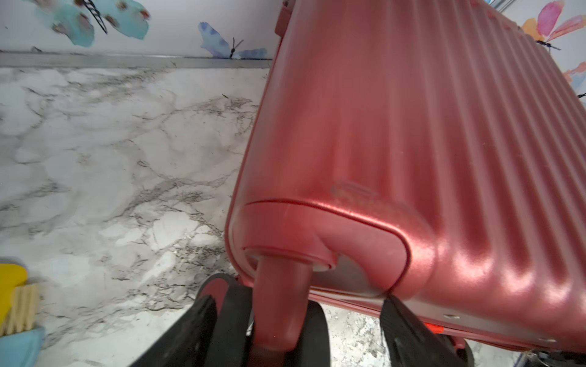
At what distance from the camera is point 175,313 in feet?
0.808

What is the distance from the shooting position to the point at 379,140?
95 millimetres

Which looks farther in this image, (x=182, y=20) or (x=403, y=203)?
(x=182, y=20)

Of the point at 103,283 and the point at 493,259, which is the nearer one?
the point at 493,259

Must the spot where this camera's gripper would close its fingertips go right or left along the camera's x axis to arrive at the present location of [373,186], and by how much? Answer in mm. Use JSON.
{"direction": "right", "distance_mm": 31}

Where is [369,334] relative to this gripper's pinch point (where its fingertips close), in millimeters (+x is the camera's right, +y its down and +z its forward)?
(116, 168, 231)

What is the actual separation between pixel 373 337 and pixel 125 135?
47.0 centimetres

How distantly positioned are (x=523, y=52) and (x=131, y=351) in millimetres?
492

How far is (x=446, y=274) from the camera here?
3.33 inches

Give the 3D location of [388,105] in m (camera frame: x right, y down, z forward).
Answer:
(0.047, -0.039, 0.104)

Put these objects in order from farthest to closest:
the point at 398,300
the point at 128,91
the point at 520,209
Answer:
the point at 128,91
the point at 520,209
the point at 398,300

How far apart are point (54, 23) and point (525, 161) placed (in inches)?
19.73

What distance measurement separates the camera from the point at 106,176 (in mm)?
265

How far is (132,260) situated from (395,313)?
29.3 centimetres

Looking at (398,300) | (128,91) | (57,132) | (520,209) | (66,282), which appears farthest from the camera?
(128,91)

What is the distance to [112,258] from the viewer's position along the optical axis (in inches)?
9.50

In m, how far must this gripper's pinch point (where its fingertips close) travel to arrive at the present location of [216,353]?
0.040

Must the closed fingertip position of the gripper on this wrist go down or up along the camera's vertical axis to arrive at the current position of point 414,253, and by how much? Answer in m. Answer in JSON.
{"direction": "up", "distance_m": 0.027}

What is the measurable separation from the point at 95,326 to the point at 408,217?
31.9 cm

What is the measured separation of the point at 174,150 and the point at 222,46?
20.9 centimetres

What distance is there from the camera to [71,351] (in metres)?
0.207

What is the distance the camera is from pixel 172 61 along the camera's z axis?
13.93 inches

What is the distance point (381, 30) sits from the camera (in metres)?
0.127

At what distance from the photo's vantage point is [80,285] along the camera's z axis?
0.224 metres

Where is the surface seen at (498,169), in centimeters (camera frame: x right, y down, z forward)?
(11.0, -0.9, 11.1)

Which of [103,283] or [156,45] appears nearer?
[103,283]

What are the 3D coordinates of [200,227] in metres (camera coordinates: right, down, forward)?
(-0.133, 0.053, 0.286)
